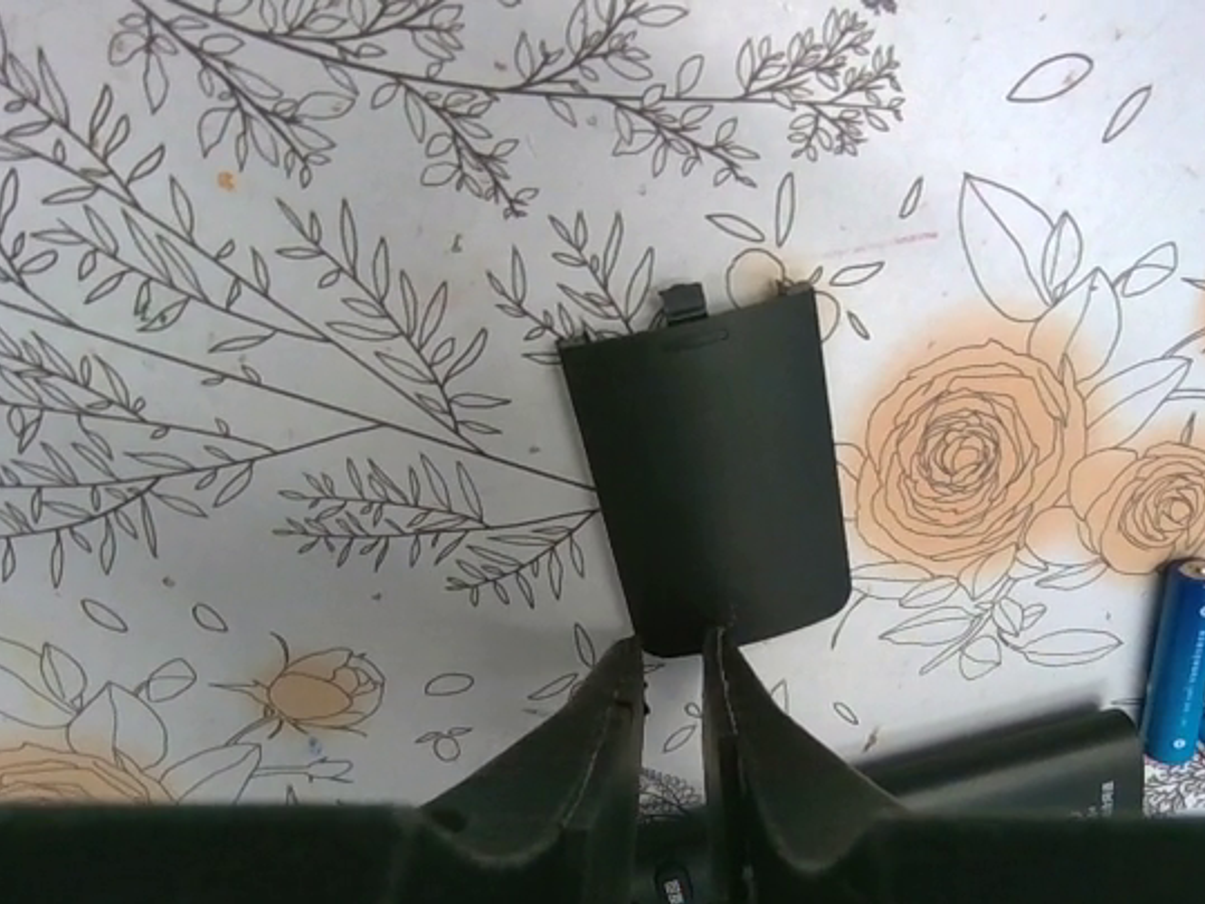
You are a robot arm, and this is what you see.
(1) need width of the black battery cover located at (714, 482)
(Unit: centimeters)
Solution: 3.8 cm
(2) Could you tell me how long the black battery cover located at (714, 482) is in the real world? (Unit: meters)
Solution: 0.060 m
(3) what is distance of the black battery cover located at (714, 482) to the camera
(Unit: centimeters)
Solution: 13.5 cm
